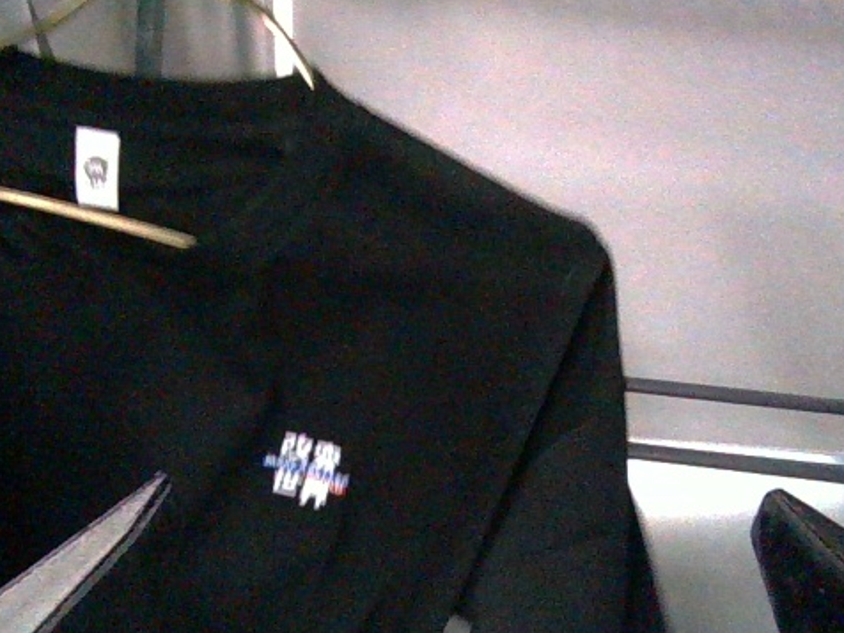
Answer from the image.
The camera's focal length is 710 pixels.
### From fingertips to the white neck label at (98,167), what's the distance? A rough figure will do. Don't use digits.
Twenty-five centimetres

